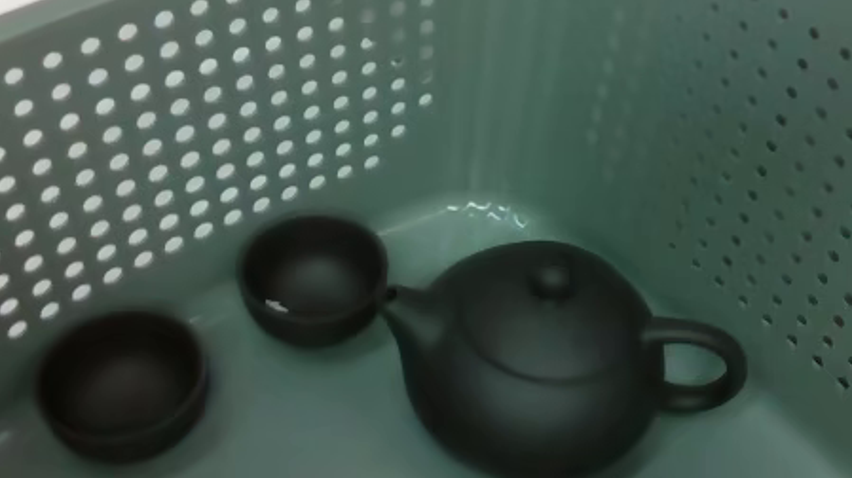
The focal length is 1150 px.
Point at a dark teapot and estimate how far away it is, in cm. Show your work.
Location: (532, 361)
Endpoints: (524, 243), (610, 462)
Apparent size = √((610 − 524)² + (462 − 243)²) = 235 px
Real size ≈ 7.4 cm
Distance from the camera = focal length × real size ÷ apparent size = 1150 × 7.4 ÷ 235 = 36.2 cm
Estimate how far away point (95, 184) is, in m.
0.324
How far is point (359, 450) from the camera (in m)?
0.359
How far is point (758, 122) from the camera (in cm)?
32.9
